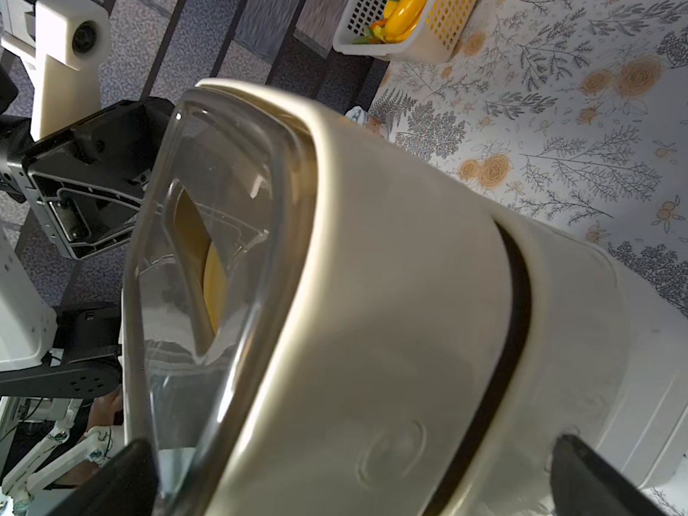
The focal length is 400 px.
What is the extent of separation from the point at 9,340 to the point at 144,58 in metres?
0.422

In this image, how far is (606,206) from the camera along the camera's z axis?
0.396 m

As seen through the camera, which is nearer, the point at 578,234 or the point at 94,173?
the point at 94,173

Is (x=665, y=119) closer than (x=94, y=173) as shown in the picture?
No

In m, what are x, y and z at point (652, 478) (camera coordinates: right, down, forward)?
(0.216, 0.143, 0.286)

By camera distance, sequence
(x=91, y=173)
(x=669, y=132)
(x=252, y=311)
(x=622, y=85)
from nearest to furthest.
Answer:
(x=252, y=311) → (x=91, y=173) → (x=669, y=132) → (x=622, y=85)

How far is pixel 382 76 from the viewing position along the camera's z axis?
0.768 meters

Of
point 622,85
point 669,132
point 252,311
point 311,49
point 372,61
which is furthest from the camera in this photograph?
point 372,61

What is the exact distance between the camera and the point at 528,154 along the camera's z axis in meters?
0.479

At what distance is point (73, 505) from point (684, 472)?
0.401m

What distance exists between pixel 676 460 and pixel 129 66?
775 mm

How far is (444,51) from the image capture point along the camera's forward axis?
23.98 inches

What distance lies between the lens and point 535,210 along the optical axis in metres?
0.452

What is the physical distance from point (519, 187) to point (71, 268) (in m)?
0.720

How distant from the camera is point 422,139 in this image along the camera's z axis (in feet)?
2.061

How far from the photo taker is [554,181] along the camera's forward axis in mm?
445

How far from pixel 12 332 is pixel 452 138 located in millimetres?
569

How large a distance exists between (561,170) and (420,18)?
11.01 inches

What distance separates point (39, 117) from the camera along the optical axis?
0.814 ft

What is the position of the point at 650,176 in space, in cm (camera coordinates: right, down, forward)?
(29.0, -7.3, 37.2)

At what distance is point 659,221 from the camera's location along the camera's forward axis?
14.13 inches

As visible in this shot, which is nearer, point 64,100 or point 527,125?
point 64,100

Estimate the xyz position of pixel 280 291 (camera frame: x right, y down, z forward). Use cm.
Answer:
(-1.3, 0.6, 8.7)
